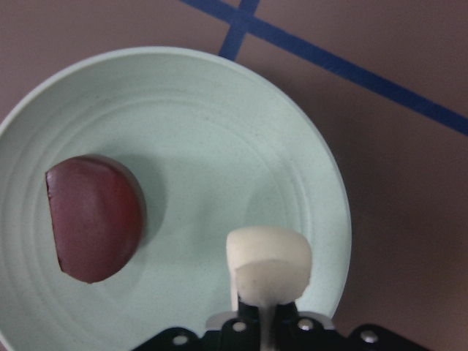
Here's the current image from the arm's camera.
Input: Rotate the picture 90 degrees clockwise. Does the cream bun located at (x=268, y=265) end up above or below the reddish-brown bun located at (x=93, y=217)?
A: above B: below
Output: B
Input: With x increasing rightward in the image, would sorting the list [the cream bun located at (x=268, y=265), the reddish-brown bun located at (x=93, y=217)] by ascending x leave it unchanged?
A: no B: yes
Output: A
